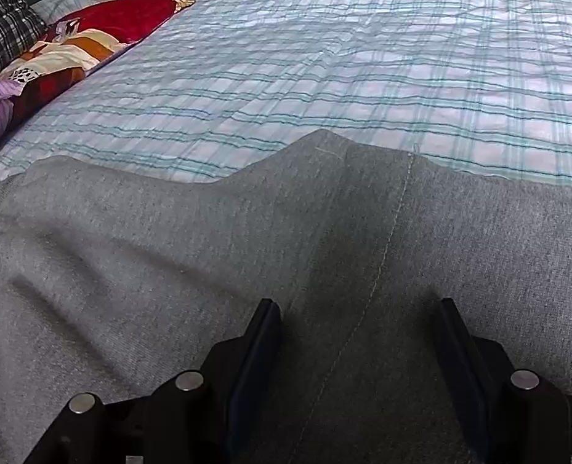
What's the range from the camera to the point at (291, 435)? Use centimetres. -> I'd say 10cm.
Estimate the distance from the camera to the point at (481, 185). Use centimetres. -> 14cm from the camera.
how far behind the point at (553, 166), depth-wise, is the point at (191, 109)? Use centimetres. -> Estimated 17cm.
What's the as-the-crow-flies distance from the point at (191, 109) to the point at (291, 435)? Use centimetres. -> Close to 32cm.
Guess how far the point at (422, 67) is from the lens. Use centimetres. -> Maybe 30cm.
Using depth, how far is the point at (553, 166) from the point at (265, 100)? Use centimetres. -> That's roughly 24cm.
